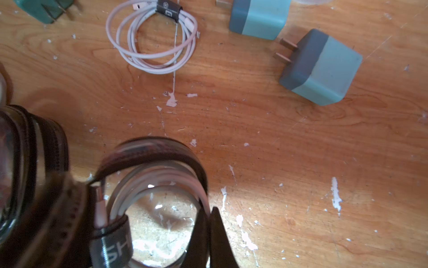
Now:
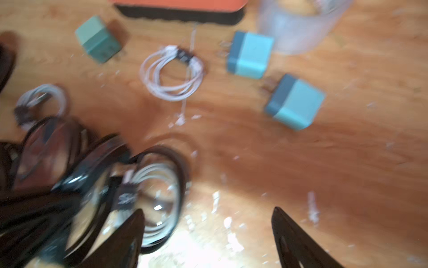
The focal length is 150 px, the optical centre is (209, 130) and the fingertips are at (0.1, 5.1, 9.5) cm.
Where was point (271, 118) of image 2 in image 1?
[289, 92]
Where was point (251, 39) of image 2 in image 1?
out of view
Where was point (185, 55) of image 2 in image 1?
[170, 9]
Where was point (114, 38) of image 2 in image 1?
out of view
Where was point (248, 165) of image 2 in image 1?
[260, 152]
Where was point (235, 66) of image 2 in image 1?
[243, 22]
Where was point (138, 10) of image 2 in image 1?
out of view
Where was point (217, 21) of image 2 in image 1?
out of view
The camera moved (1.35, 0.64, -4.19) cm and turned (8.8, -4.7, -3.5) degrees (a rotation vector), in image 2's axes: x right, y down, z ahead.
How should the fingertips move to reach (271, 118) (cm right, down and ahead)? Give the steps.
In image 1: (289, 92)
Lens distortion: small
Without the rotation = (289, 92) rotated by (-8.8, 4.7, 3.5) degrees = (305, 120)
Shift in x = 305 - 271 = 34 px
Pixels from centre = 305 - 209 = 96 px
Depth = (focal length * move right - pixels from centre * move ahead) / shift = (150 * 1.35 - 96 * (-4.19)) / 34 = (202.5 - (-402.24)) / 34 = 604.74 / 34 = 17.8 cm
Right of the camera = (x - centre x) * depth / focal length = (271 - 209) * 17.8 / 150 = 7.4 cm
Down from the camera = (y - centre y) * depth / focal length = (118 - 130) * 17.8 / 150 = -1.4 cm
From the fingertips = (right, down, depth) - fingertips = (7.4, -1.4, 17.8) - (0.1, 5.1, 9.5) = (7.3, -6.5, 8.3) cm
Is that point where the fingertips would close? no
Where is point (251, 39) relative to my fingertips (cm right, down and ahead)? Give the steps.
In image 1: out of view, so can't triangulate
Depth by eye ≈ 17.3 cm
Right of the camera ≈ 4.9 cm
Down from the camera ≈ -9.8 cm
From the fingertips = (right, down, depth) - fingertips = (4.9, -9.8, 17.3) - (0.1, 5.1, 9.5) = (4.8, -14.9, 7.8) cm
Is that point where the fingertips would close? no
